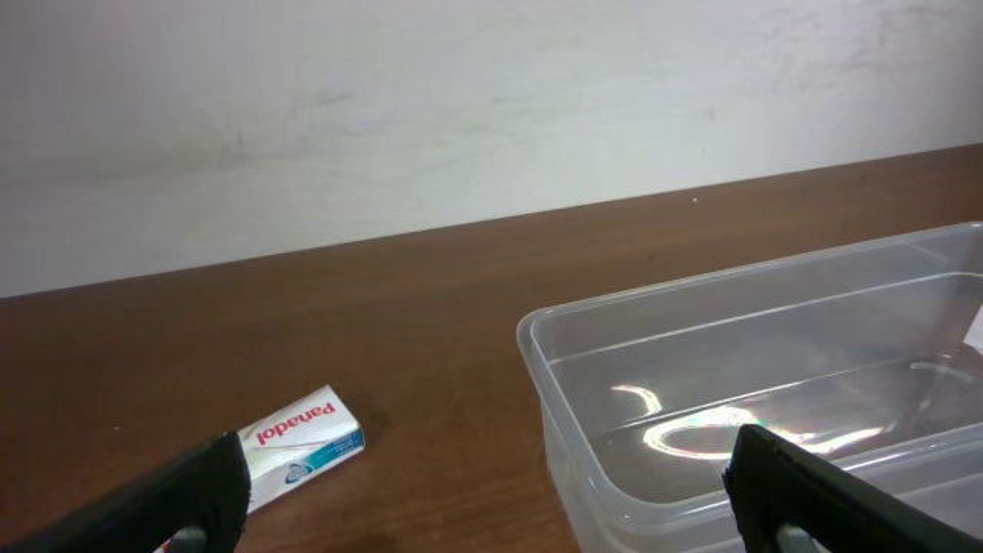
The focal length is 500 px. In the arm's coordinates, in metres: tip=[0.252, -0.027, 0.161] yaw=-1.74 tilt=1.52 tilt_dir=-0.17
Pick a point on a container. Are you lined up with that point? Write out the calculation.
Container: at (807, 344)
Going straight down, the gripper lands: below the image
Error right in the image ≈ 0.195 m
Error up in the image ≈ 0.194 m
Image right, in the arm's axes = (cos(yaw), sin(yaw)) = (cos(-1.74), sin(-1.74)) = (-0.168, -0.986)
Image up, in the arm's axes = (-sin(yaw), cos(yaw)) = (0.986, -0.168)
Move = error right * image right + error up * image up = 0.195 * (-0.168, -0.986) + 0.194 * (0.986, -0.168) = (0.159, -0.225) m
New position = tip + move = (0.252, -0.027) + (0.159, -0.225) = (0.411, -0.252) m
Distance to move = sqrt(0.159^2 + (-0.225)^2) = 0.276 m
Lined up (within 0.02 m)? 0.276 >= 0.02, so no
